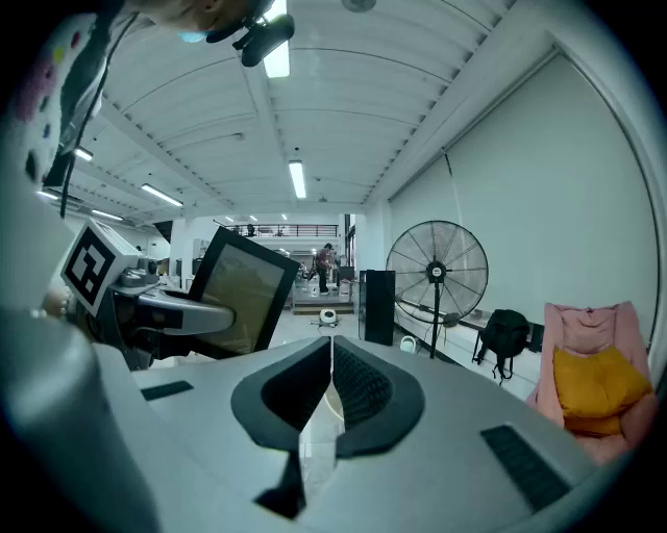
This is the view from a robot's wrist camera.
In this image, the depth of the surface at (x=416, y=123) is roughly 1.5 m.
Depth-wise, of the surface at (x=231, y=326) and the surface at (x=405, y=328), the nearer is the surface at (x=231, y=326).
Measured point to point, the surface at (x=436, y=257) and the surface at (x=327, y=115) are 2.0 m apart.
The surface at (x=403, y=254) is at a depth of 1.4 m.
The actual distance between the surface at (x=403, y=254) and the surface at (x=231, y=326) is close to 1.4 m.
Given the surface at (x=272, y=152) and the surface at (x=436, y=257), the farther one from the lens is the surface at (x=272, y=152).
